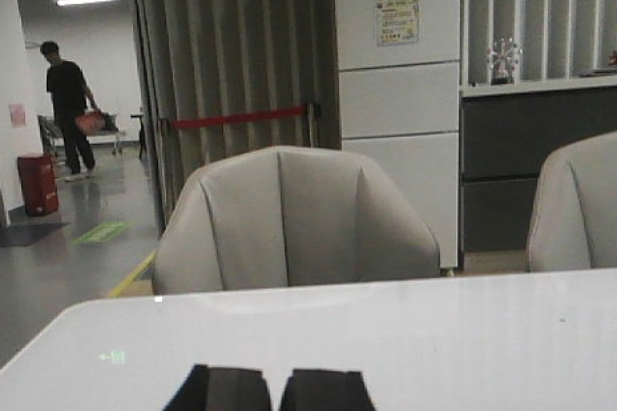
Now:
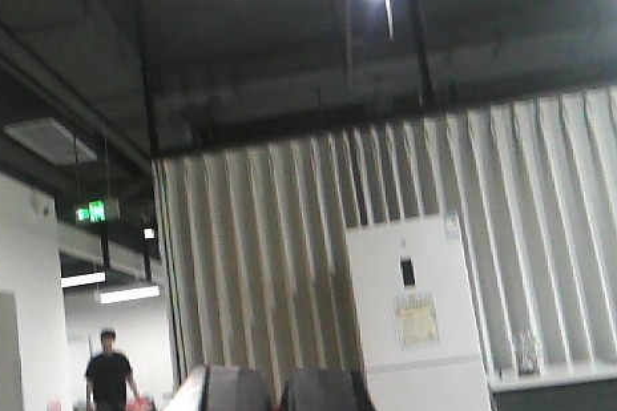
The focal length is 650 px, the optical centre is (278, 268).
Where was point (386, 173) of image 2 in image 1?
out of view
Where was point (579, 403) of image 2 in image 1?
[546, 113]
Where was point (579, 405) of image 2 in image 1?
[545, 114]
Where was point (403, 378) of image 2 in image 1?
[376, 79]
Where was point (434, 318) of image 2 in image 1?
[416, 13]
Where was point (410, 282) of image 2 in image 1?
out of view
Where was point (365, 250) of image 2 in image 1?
out of view
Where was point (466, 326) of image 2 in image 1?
[448, 25]
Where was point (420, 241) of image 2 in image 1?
out of view
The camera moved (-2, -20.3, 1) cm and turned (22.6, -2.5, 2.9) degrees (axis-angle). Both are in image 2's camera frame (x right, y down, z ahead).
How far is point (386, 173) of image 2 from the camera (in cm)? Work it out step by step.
Same point in image 1: out of view, so can't triangulate
Depth by eye ≈ 399.0 cm
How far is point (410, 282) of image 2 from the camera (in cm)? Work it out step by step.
Same point in image 1: out of view, so can't triangulate
Depth by eye ≈ 328.0 cm
